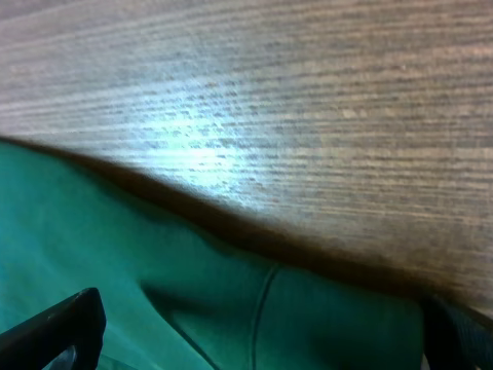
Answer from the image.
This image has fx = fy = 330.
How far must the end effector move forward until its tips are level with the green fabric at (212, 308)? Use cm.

1.5 cm

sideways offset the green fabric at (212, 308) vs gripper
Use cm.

Left by 2.0 cm

